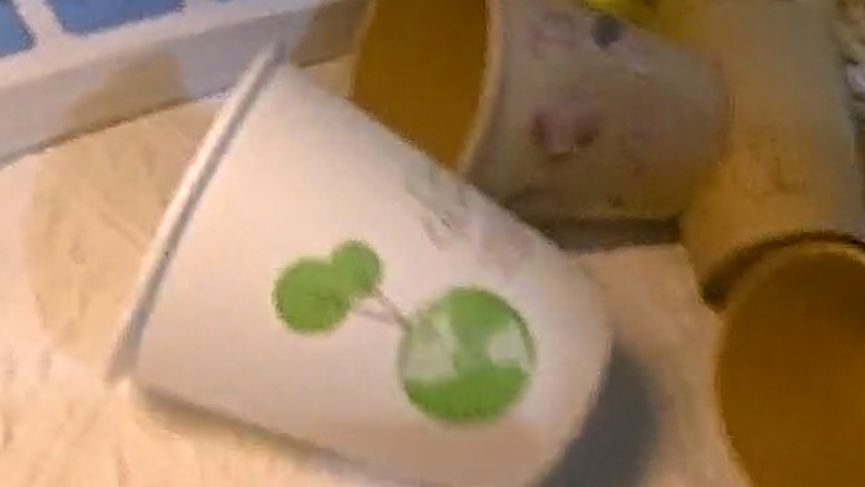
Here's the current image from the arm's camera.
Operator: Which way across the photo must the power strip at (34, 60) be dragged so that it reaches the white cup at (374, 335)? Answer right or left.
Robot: Right.
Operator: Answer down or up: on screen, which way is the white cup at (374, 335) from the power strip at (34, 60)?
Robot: Down.
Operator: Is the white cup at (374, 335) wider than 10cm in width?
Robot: No.
